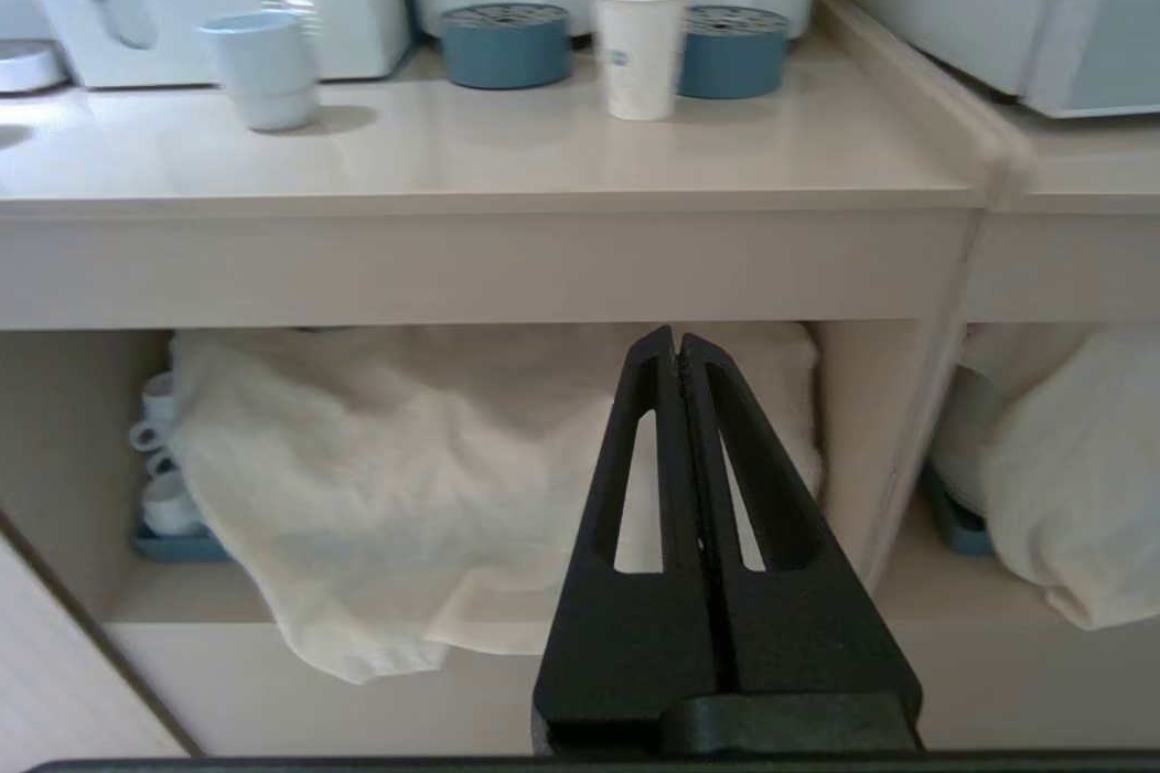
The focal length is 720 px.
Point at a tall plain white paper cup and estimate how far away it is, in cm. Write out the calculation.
Location: (651, 20)
Opposite edges: (599, 51), (681, 51)
Apparent size = 681 − 599 = 82 px
Actual size ≈ 6.2 cm
Distance from the camera = focal length × actual size ÷ apparent size = 720 × 6.2 ÷ 82 = 54.4 cm
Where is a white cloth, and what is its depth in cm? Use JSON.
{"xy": [386, 447], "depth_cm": 75.8}
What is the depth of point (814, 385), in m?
0.799
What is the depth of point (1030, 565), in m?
0.796
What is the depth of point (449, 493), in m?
0.765
